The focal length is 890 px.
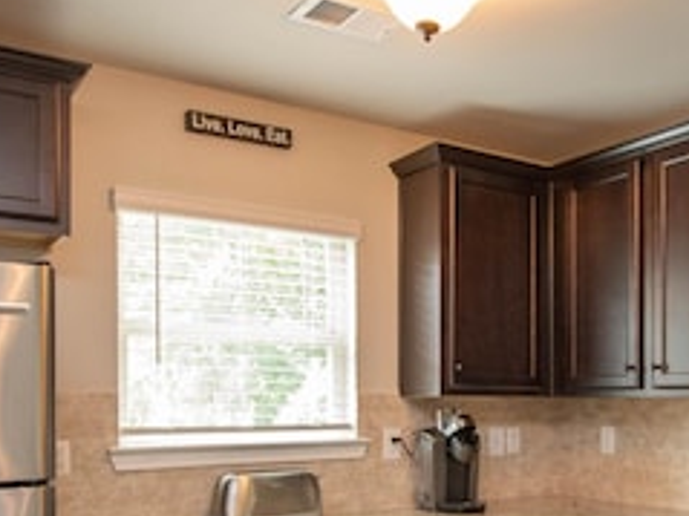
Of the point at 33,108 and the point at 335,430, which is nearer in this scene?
the point at 33,108

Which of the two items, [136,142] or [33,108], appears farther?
[136,142]

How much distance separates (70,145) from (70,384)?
2.50 feet

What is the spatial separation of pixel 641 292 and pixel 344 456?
130 centimetres

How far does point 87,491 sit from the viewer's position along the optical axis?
2960 millimetres

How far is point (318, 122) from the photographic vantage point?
3.59 m

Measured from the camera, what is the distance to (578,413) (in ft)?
12.7

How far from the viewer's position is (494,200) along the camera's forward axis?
3.58 meters

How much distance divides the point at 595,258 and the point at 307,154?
1.20m

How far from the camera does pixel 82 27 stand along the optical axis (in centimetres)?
291

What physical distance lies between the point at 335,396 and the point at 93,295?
3.17 feet

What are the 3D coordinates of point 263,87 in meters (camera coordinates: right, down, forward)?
(-0.27, -0.59, 3.35)

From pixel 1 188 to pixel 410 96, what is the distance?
4.81ft

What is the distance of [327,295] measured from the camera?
138 inches

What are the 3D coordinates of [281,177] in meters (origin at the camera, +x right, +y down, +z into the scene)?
(-0.22, -0.29, 3.47)

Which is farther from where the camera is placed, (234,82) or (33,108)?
(234,82)

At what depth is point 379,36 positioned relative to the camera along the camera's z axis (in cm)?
285

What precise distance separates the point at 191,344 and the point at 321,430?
60 cm

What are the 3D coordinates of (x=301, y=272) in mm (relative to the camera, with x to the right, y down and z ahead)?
(-150, 68, 3465)

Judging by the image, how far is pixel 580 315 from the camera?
350 cm

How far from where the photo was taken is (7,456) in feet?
7.43
